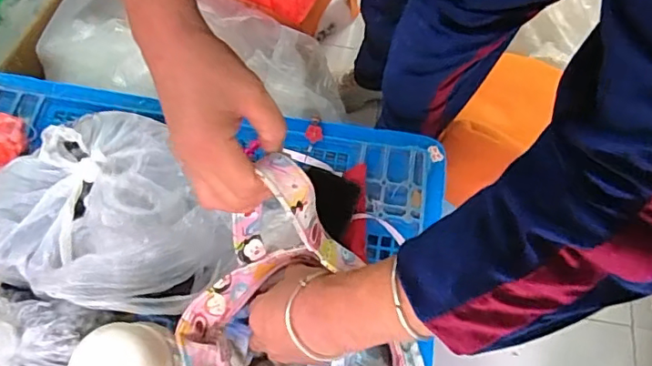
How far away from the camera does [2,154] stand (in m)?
0.64

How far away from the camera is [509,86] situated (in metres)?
1.02

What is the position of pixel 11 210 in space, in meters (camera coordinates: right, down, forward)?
(-0.315, 0.027, 0.547)

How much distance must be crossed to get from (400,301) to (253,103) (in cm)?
16.5

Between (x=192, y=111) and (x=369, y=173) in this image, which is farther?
(x=369, y=173)

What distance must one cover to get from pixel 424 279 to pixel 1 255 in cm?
42.4

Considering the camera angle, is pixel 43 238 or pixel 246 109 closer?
pixel 246 109

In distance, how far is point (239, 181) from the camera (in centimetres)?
36.9

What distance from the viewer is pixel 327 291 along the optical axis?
39.6 centimetres

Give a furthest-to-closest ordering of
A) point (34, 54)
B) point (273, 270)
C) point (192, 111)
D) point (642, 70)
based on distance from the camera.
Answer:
point (34, 54) > point (273, 270) > point (192, 111) > point (642, 70)

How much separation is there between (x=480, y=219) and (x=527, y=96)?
2.496ft

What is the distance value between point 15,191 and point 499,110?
0.81 meters

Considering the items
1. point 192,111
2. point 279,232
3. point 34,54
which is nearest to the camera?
point 192,111

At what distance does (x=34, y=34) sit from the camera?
1.00 m

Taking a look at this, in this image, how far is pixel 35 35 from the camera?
3.303ft

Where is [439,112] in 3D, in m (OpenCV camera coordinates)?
(0.181, -0.113, 0.842)

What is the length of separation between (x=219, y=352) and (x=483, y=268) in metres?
0.27

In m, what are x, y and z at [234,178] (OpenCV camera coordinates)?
(-0.062, -0.003, 0.367)

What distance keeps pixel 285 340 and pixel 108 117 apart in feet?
1.13

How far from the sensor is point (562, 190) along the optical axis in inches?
11.24

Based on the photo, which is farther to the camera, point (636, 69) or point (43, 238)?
point (43, 238)

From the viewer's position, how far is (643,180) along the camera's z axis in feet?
0.85

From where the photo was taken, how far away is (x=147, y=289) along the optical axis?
516 millimetres
